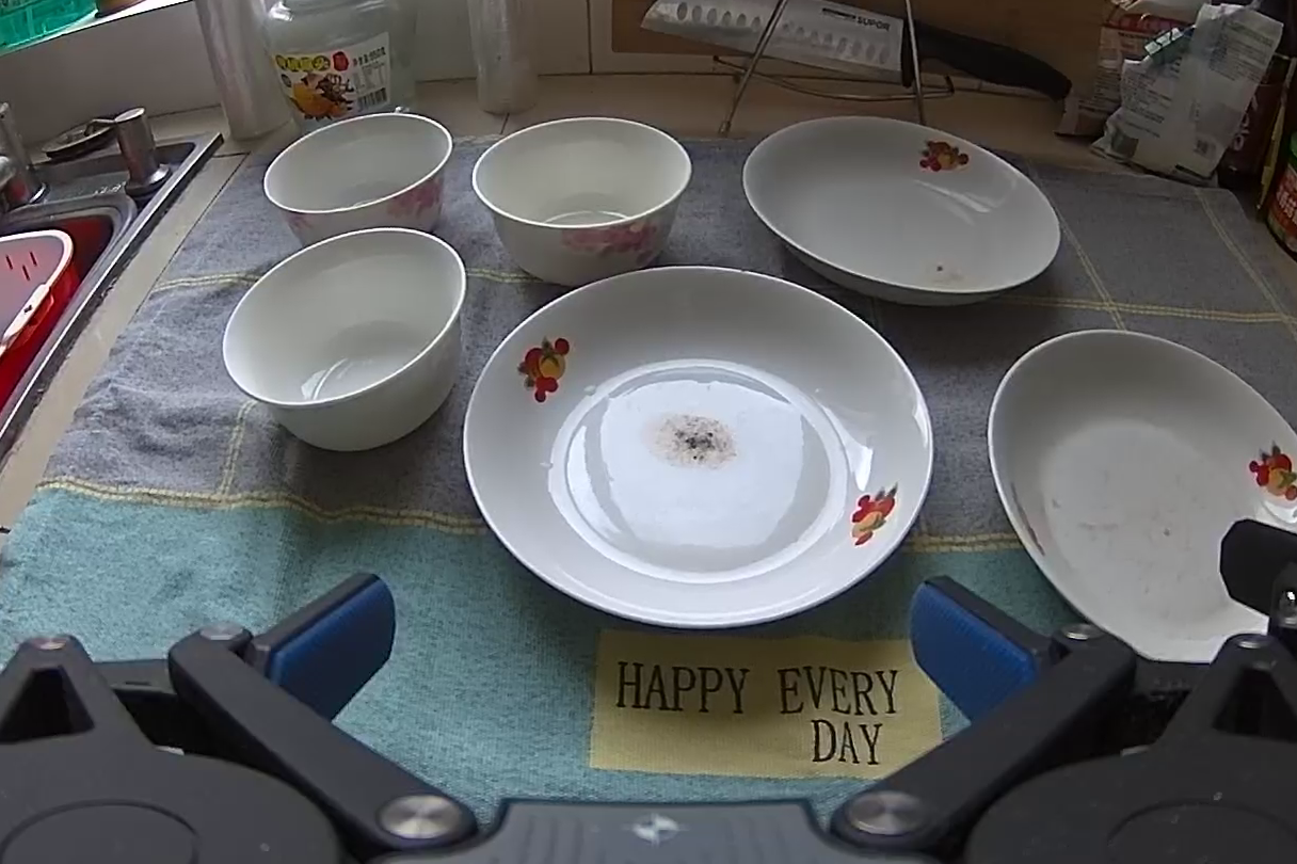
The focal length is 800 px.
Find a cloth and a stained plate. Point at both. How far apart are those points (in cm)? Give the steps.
Cloth: at (174, 513), depth ≈ 30.8 cm
Stained plate: at (690, 445), depth ≈ 33.1 cm
Offset across the image ≈ 23.3 cm
Depth offset = 33.1 − 30.8 = 2.3 cm
Total distance = √(offset across the image² + depth offset²) = √(23.3² + 2.3²) = 23.4 cm
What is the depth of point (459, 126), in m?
0.551
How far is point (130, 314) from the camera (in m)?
0.408
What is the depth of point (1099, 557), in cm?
28.6
